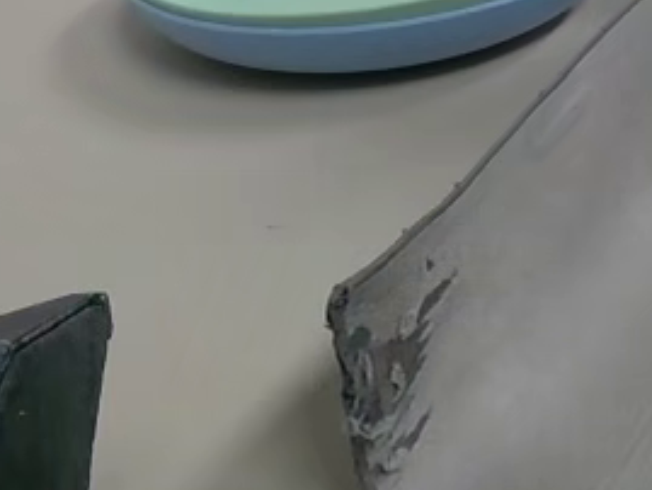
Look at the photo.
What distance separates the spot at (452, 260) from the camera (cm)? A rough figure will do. 15 cm.
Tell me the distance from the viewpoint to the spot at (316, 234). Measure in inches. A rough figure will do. It's 9 in away.
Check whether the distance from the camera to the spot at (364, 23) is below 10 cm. No.
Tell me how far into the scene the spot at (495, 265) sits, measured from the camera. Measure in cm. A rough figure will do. Looks like 16 cm.
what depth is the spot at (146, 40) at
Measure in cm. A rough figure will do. That's 35 cm.
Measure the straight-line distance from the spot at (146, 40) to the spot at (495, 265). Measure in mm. 226 mm or so.
